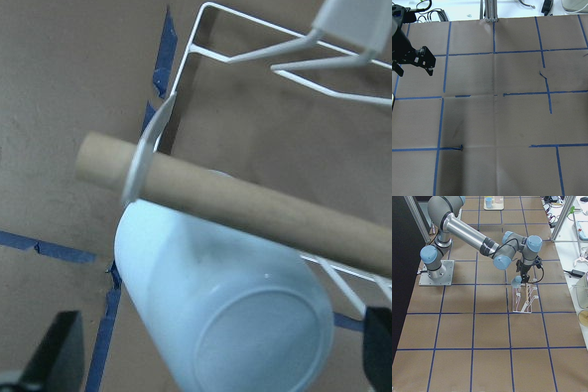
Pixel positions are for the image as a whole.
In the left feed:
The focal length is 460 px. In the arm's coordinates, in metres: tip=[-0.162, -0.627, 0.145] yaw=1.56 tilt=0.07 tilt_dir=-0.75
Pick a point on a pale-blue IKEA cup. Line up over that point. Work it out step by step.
Pale-blue IKEA cup: pixel (204, 298)
Spot straight below the gripper: (221, 323)
Error right in the picture ≈ -0.005 m
Error up in the picture ≈ 0.016 m
Picture right, in the arm's axes = (cos(yaw), sin(yaw)) = (cos(1.56), sin(1.56)) = (0.011, 1.000)
Picture up, in the arm's axes = (-sin(yaw), cos(yaw)) = (-1.000, 0.011)
Move = error right × picture right + error up × picture up = -0.005 × (0.011, 1.000) + 0.016 × (-1.000, 0.011) = (-0.016, -0.005) m
New position = tip + move = (-0.162, -0.627) + (-0.016, -0.005) = (-0.178, -0.632) m
Distance to move = √((-0.016)² + (-0.005)²) = 0.017 m
Lined up to begin with (within 0.02 m)? 0.017 < 0.02, so yes
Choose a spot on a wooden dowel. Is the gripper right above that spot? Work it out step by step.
Wooden dowel: pixel (314, 223)
Spot straight below the gripper: (221, 323)
Error right in the picture ≈ 0.025 m
Error up in the picture ≈ 0.045 m
Picture right, in the arm's axes = (cos(yaw), sin(yaw)) = (cos(1.56), sin(1.56)) = (0.011, 1.000)
Picture up, in the arm's axes = (-sin(yaw), cos(yaw)) = (-1.000, 0.011)
Move = error right × picture right + error up × picture up = 0.025 × (0.011, 1.000) + 0.045 × (-1.000, 0.011) = (-0.045, 0.025) m
New position = tip + move = (-0.162, -0.627) + (-0.045, 0.025) = (-0.207, -0.602) m
Distance to move = √((-0.045)² + 0.025²) = 0.051 m
Lined up (within 0.02 m)? 0.051 ≥ 0.02, so no
